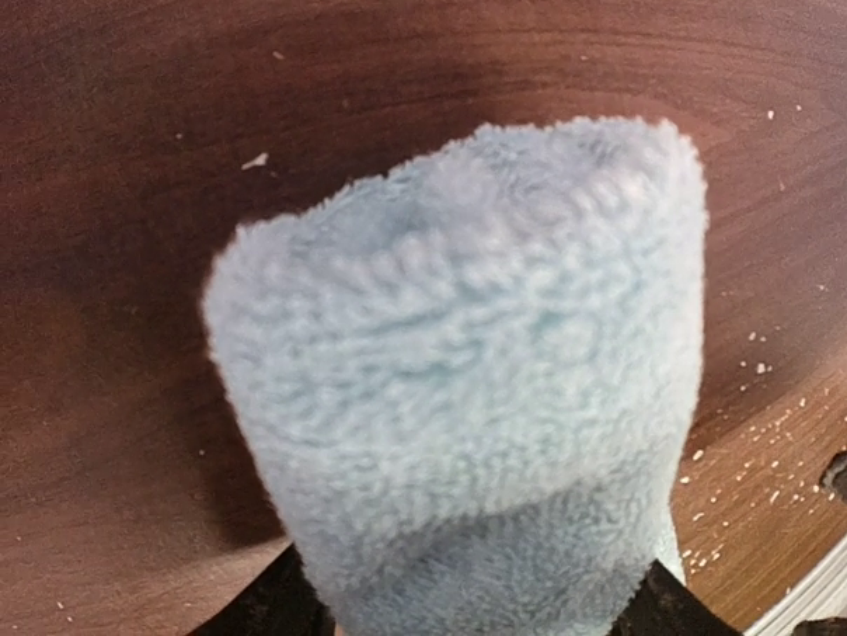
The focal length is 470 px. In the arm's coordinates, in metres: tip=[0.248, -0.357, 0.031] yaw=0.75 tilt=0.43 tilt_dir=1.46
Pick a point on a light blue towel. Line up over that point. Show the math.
Light blue towel: pixel (456, 348)
Spot straight below the gripper: (435, 505)
Error right in the image ~ -0.013 m (as if seen from straight overhead; perspective puts the point's pixel right of the landing spot)
Error up in the image ~ 0.055 m
Image right, in the arm's axes = (cos(yaw), sin(yaw)) = (cos(0.75), sin(0.75)) = (0.732, 0.682)
Image up, in the arm's axes = (-sin(yaw), cos(yaw)) = (-0.682, 0.732)
Move = error right * image right + error up * image up = -0.013 * (0.732, 0.682) + 0.055 * (-0.682, 0.732) = (-0.047, 0.031) m
Target = tip + move = (0.248, -0.357) + (-0.047, 0.031) = (0.201, -0.326) m
Length of the move = sqrt((-0.047)**2 + 0.031**2) = 0.056 m
Lined up already (within 0.02 m)? 0.056 >= 0.02, so no
